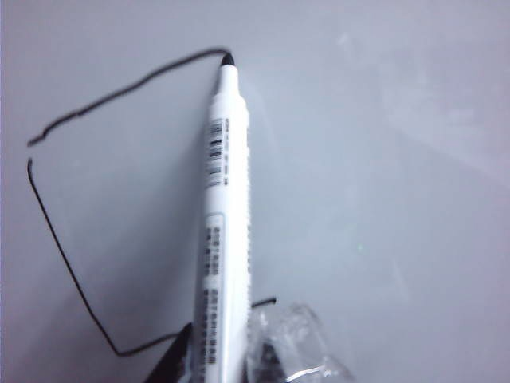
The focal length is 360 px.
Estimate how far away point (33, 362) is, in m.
0.197
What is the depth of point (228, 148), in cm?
11.1
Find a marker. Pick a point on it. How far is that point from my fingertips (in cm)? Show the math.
Where the fingertips would meet: at (225, 331), depth ~ 9.6 cm
Marker: at (224, 291), depth ~ 9.1 cm
Forward = object depth - fingertip depth = 9.1 - 9.6 = -0.5 cm
Right of the fingertips ~ 0.0 cm
Down from the fingertips ~ -1.2 cm
Straight-line distance = sqrt(forward**2 + right**2 + down**2) = sqrt((-0.5)**2 + 0.0**2 + (-1.2)**2) = 1.3 cm
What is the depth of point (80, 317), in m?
0.189
